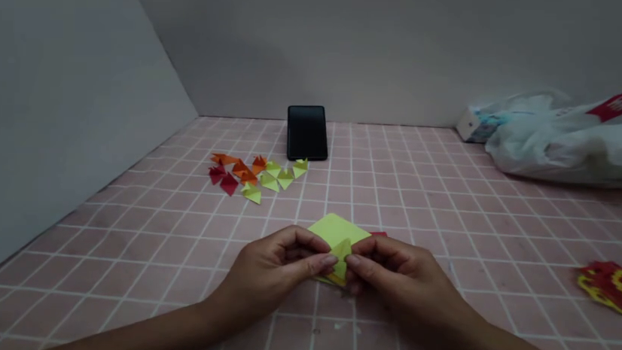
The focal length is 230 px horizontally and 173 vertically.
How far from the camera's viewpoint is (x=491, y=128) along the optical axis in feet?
1.548

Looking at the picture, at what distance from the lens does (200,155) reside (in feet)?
1.495

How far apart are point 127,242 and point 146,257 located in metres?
0.045

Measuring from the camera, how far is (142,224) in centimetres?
32.1

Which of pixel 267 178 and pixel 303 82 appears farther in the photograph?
pixel 303 82

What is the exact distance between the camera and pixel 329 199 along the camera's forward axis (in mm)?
365

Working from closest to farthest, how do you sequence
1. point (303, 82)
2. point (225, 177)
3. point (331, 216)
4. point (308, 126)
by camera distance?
point (331, 216)
point (225, 177)
point (308, 126)
point (303, 82)

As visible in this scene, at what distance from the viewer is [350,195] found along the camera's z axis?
1.227 ft

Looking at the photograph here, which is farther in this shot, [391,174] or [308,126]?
[308,126]

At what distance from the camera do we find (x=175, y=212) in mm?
340

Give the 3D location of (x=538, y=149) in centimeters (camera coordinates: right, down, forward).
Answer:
(37.4, -5.5, 38.2)

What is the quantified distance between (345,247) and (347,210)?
129 millimetres

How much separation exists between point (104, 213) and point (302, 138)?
1.141 feet

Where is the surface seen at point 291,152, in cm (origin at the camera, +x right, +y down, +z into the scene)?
(-3.6, -5.5, 45.1)

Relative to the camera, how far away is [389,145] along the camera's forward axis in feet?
1.641

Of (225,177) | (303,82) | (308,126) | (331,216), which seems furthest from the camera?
(303,82)

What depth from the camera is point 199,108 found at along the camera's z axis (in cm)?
57.4

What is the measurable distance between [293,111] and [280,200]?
10.35 inches

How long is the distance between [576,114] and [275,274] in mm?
581

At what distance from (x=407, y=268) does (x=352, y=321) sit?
100 mm

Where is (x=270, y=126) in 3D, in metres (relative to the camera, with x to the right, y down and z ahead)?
(-0.093, -0.148, 0.561)

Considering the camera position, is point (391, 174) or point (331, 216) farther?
point (391, 174)

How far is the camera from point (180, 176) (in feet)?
1.333
